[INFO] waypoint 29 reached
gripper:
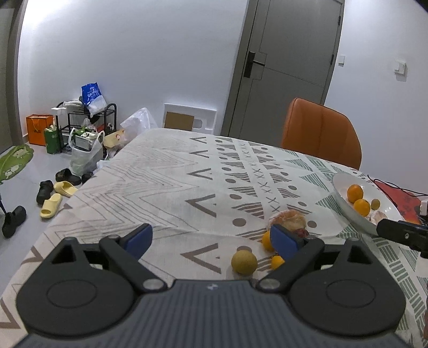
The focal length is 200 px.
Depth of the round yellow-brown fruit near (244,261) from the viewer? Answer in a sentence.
I'd estimate 18.6 cm.

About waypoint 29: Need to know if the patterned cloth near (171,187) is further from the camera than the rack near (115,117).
No

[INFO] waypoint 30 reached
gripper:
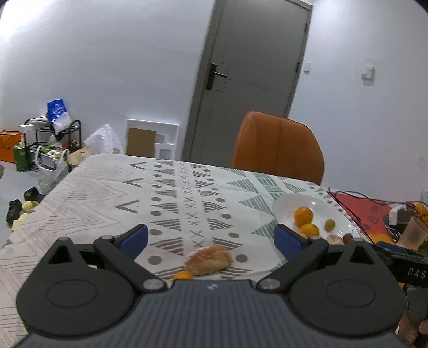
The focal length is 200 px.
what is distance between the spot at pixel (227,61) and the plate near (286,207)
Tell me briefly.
Around 146.3 cm, point to point.

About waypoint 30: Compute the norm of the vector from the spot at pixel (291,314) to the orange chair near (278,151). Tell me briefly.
Just about 84.7 cm.

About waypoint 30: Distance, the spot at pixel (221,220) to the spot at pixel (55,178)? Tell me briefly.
151.7 cm or so.

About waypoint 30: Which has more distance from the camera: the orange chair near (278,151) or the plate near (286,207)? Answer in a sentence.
The orange chair is the more distant one.

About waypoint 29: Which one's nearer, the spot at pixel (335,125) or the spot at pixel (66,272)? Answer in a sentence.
The spot at pixel (66,272) is in front.

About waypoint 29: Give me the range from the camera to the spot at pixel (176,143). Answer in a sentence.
It's 44.3 cm away.

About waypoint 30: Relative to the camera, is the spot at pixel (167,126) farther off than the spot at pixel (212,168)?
Yes

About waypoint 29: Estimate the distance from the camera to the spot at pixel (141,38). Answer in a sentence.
I'd say 129.8 cm.

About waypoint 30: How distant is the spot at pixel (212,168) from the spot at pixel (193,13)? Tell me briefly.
Close to 147.2 cm.

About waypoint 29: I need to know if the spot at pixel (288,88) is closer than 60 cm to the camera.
No

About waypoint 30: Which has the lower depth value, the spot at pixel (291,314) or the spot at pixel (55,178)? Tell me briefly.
The spot at pixel (291,314), it seems.

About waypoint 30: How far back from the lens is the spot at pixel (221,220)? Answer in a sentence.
It's roughly 34.2 cm from the lens.

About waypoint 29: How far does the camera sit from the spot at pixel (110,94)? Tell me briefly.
153.9 cm, roughly.

